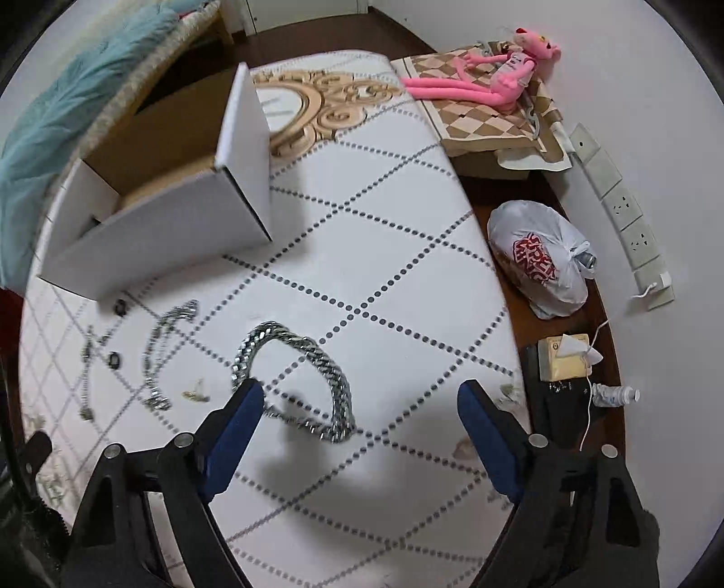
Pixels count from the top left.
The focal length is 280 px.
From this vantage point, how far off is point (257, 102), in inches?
5.9 inches
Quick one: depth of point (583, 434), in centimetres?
46.7 centimetres
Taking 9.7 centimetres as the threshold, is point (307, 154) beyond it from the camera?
yes
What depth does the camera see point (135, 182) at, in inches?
7.1 inches
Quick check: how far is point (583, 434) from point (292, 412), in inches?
28.3 inches
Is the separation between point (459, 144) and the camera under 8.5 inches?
no
